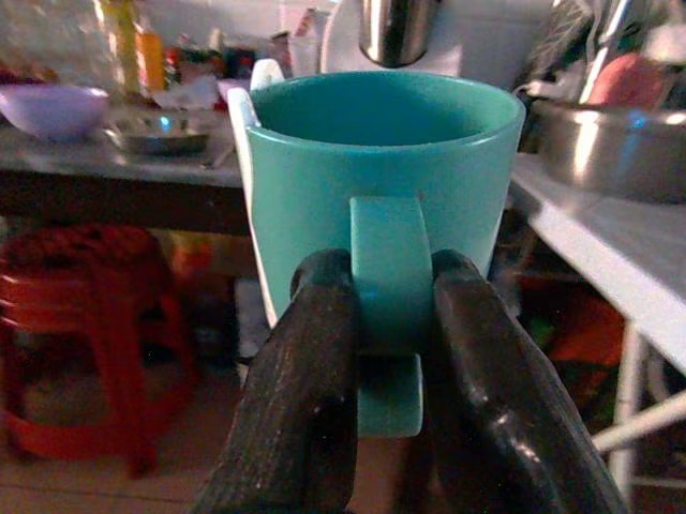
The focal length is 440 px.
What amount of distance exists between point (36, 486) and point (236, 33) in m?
1.112

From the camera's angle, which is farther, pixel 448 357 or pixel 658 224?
pixel 658 224

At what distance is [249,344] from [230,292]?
233 mm

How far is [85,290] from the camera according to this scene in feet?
2.706

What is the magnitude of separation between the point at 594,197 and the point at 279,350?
601 mm

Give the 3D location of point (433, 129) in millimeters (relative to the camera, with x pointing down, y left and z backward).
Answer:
(-45, -34, -159)

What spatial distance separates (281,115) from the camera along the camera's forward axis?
0.492 feet

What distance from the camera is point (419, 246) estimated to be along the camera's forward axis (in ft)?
0.265

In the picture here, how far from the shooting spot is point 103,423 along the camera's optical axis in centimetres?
89.3

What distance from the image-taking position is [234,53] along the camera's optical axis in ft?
3.451

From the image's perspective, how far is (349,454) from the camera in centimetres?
6.6

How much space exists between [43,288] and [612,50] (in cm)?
112.0

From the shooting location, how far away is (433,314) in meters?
0.075

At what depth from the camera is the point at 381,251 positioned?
3.15 inches

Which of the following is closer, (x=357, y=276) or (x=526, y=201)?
(x=357, y=276)

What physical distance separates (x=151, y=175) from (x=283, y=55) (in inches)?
26.38

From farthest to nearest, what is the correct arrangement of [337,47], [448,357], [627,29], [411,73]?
[337,47] → [627,29] → [411,73] → [448,357]

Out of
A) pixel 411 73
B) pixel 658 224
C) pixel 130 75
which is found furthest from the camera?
pixel 130 75

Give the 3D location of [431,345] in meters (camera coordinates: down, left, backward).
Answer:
(0.017, -0.016, -0.077)

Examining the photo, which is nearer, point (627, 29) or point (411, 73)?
point (411, 73)

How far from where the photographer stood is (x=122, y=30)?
3.337 feet

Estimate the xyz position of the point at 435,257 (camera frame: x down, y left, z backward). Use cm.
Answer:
(0.1, -2.0, -9.0)

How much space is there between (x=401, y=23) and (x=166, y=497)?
1.070 metres
